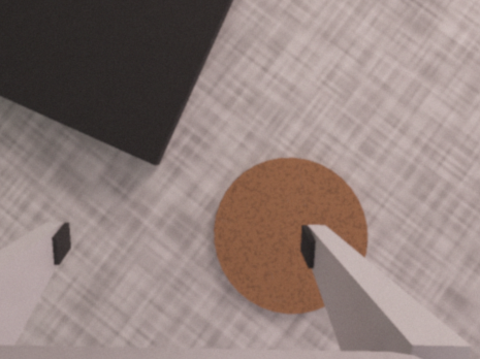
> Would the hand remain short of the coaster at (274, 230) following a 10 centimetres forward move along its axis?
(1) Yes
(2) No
2
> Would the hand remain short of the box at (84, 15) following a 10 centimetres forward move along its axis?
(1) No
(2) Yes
1
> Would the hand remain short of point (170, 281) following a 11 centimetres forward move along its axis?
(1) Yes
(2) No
2
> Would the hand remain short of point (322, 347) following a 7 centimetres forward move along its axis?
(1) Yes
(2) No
2
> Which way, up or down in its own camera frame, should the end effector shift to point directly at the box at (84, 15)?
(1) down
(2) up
2
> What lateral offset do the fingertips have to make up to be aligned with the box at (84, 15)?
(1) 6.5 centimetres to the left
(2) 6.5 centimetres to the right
1
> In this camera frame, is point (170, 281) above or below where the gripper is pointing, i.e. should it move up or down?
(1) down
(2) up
1
